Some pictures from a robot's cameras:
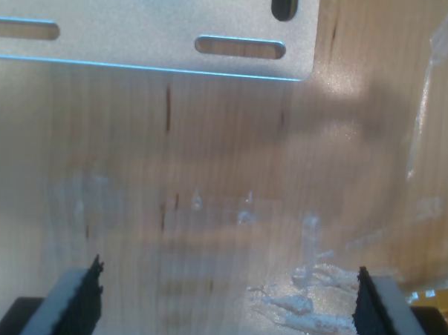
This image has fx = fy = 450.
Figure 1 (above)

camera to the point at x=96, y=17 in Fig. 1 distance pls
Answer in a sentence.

From where the picture was taken, the point at x=96, y=17 in Fig. 1 is about 6.1 in away.

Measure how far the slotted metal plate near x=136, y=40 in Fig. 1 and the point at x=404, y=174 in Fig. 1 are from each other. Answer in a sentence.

A string stretched from the slotted metal plate near x=136, y=40 in Fig. 1 to the point at x=404, y=174 in Fig. 1 would measure 4.3 in.

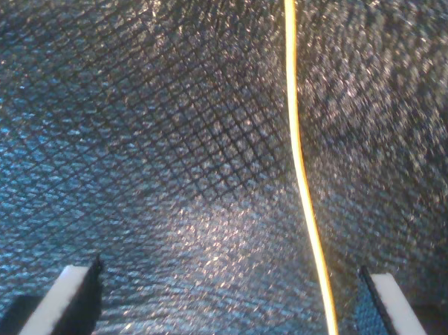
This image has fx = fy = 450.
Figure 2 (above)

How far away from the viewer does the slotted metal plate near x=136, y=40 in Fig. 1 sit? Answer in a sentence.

Measured from the camera, the slotted metal plate near x=136, y=40 in Fig. 1 is 6.2 in away.

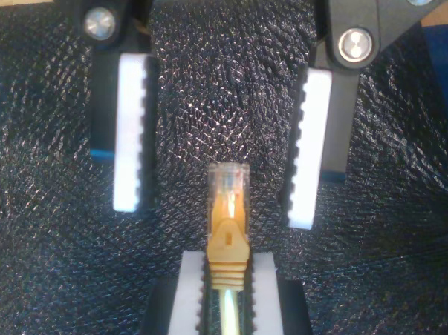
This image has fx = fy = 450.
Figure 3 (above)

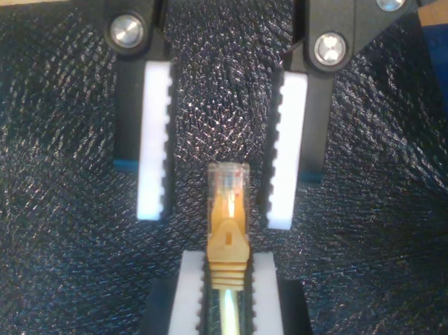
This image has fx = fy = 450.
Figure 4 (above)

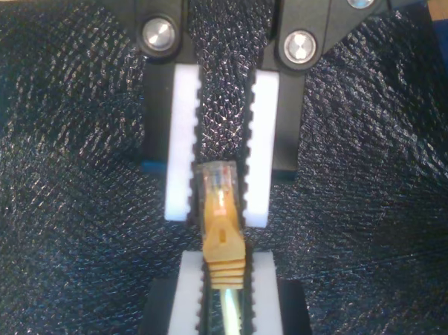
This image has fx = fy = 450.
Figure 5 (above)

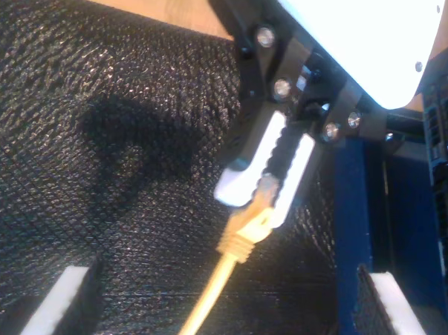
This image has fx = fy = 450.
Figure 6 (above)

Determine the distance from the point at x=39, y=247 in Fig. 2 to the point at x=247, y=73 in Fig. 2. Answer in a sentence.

The point at x=39, y=247 in Fig. 2 and the point at x=247, y=73 in Fig. 2 sit about 7.0 in from each other.

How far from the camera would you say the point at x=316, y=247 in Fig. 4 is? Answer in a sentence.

The point at x=316, y=247 in Fig. 4 has a depth from the camera of 17.1 in.

